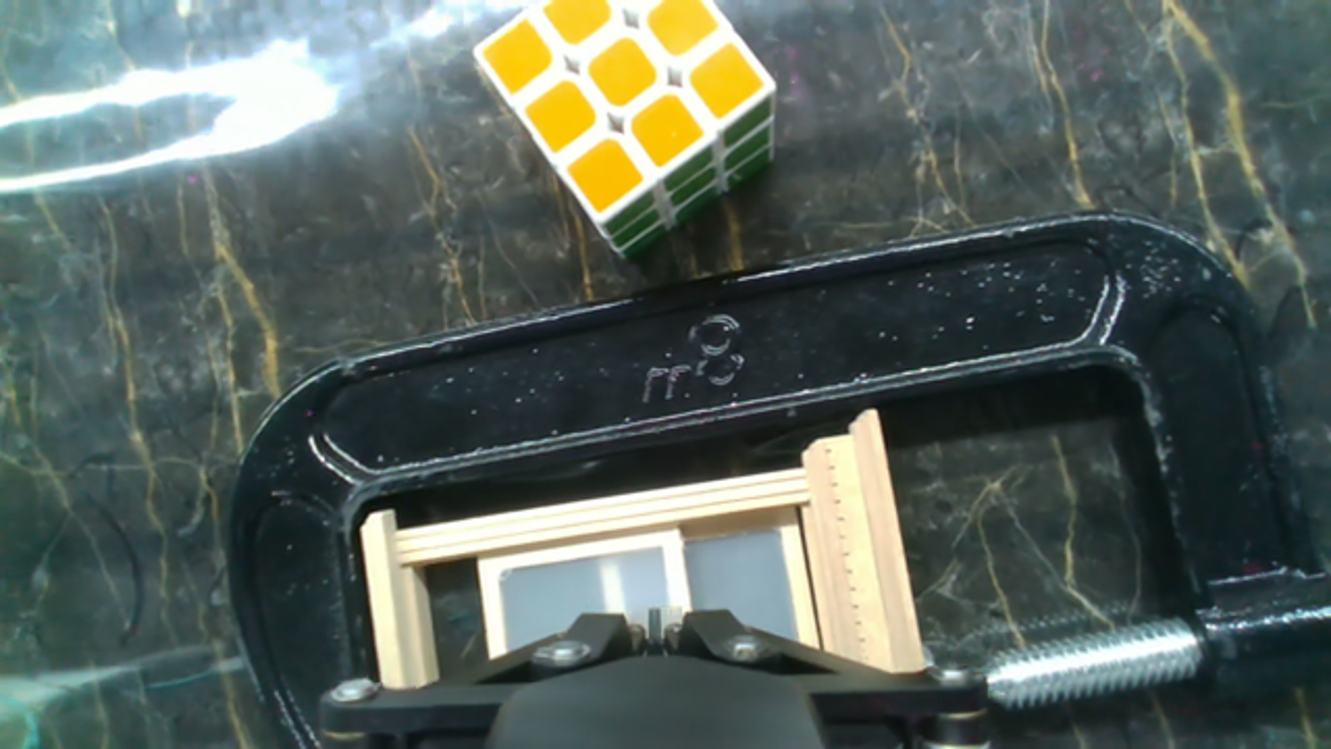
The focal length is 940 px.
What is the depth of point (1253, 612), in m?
0.236
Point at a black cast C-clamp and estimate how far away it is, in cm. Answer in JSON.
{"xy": [874, 313], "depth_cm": 26.1}
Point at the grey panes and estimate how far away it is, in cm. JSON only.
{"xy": [583, 596], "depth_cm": 26.5}
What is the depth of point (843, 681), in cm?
12.3
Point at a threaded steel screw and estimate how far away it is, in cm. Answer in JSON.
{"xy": [1092, 662], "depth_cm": 24.2}
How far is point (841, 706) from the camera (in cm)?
11.7
